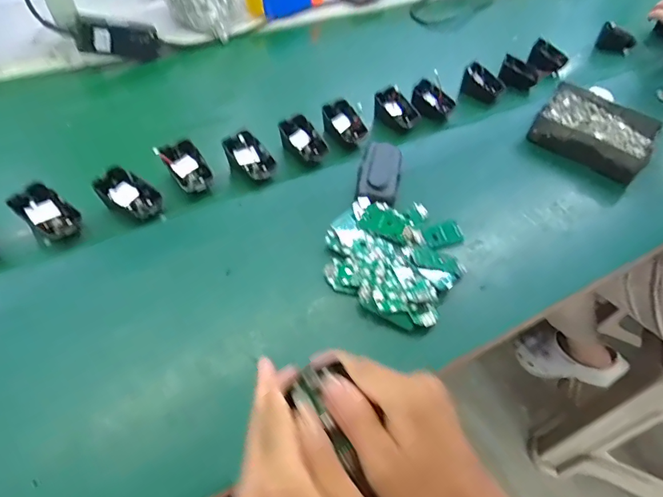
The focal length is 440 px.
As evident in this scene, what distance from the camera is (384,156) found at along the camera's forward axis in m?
0.567

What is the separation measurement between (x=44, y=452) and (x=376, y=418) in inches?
11.37

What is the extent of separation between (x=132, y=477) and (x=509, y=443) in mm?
974

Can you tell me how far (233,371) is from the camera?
409mm

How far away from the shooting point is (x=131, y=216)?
1.701ft

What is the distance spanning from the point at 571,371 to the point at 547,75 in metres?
0.672

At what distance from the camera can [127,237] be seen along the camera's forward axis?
1.701 feet

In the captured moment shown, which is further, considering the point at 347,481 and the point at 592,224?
the point at 592,224

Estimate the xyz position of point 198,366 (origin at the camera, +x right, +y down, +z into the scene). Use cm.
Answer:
(-12.4, 11.0, 40.9)

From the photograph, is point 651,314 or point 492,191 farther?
point 651,314

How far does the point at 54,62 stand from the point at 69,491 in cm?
66.4

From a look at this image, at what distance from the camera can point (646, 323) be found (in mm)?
738

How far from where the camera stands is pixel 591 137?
0.608 meters

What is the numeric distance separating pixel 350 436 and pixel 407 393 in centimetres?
4.5

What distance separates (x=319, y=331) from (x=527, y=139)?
0.447m

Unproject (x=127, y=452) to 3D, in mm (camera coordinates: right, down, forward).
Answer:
(-170, 169, 366)

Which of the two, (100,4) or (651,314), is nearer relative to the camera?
(651,314)

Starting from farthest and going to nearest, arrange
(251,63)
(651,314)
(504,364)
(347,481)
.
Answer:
(504,364)
(251,63)
(651,314)
(347,481)

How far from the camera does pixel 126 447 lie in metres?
0.367

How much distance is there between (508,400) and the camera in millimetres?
1136

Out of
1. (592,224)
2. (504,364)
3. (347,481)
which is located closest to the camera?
(347,481)

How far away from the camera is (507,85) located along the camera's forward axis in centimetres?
73.7

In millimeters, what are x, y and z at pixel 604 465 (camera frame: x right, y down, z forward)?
(590, 468, 929)
